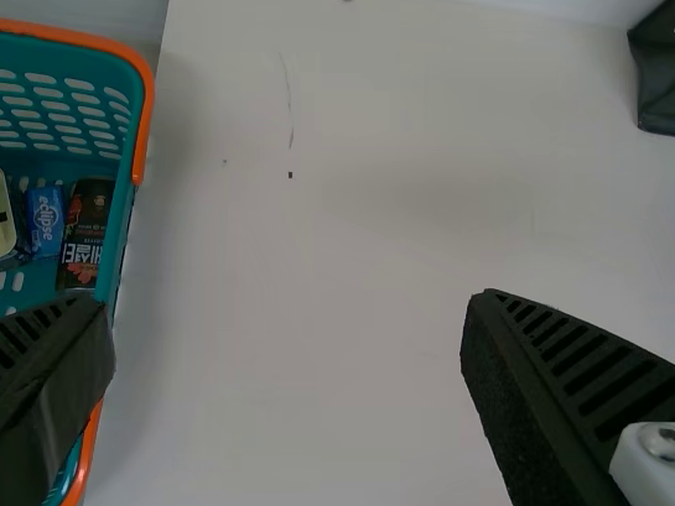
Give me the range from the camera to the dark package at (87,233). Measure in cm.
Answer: Approximately 45.3 cm.
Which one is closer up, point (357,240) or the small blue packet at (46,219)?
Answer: Point (357,240), by the look of it.
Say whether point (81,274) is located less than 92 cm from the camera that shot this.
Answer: yes
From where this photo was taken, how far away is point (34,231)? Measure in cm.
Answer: About 48.8 cm.
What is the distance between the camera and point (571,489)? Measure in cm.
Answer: The camera is 6.6 cm from point (571,489).
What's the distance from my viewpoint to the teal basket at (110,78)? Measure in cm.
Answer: Looks like 40.2 cm.
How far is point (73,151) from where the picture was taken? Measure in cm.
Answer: Maybe 51.6 cm.
